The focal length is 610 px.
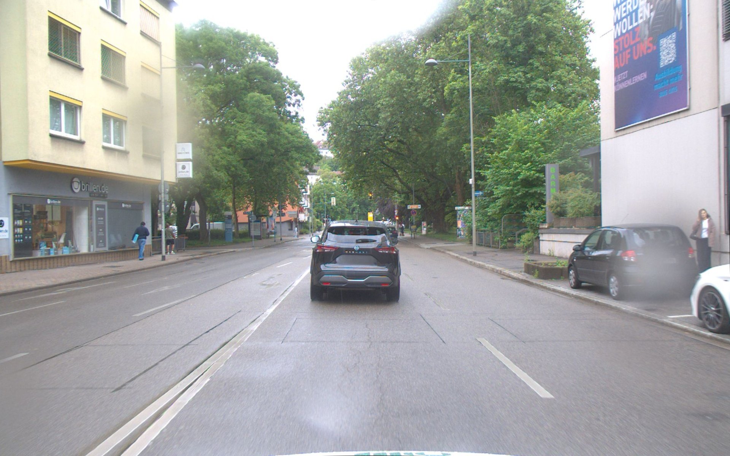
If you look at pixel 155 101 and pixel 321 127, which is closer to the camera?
pixel 155 101

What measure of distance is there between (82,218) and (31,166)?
4.63 metres

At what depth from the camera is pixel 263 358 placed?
7043 millimetres

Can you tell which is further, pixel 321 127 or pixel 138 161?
pixel 321 127

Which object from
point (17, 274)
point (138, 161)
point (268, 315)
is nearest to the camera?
point (268, 315)

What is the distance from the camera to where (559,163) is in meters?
31.8

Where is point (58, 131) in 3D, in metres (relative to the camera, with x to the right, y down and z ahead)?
(-12.08, -3.42, 23.73)

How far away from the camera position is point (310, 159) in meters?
49.7

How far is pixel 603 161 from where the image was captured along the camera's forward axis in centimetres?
2168

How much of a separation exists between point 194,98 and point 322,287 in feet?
120

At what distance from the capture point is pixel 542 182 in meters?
32.5

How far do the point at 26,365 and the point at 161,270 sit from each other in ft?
55.4

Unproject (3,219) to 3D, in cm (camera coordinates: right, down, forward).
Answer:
(-1293, -15, 2159)

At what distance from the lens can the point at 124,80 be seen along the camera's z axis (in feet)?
93.5

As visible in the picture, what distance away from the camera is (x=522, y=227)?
3398 cm

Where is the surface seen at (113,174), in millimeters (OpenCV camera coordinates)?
(-11404, -2105, 27136)

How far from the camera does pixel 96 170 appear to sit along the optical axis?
25882mm

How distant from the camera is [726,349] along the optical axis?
25.0 ft

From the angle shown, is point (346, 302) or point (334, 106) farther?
point (334, 106)

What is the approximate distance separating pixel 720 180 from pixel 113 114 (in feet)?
77.8

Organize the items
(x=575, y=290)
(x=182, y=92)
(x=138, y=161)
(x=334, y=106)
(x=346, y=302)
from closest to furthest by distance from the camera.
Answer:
(x=346, y=302), (x=575, y=290), (x=138, y=161), (x=182, y=92), (x=334, y=106)

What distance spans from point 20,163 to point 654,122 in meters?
21.2

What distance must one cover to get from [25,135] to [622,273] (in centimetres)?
1995
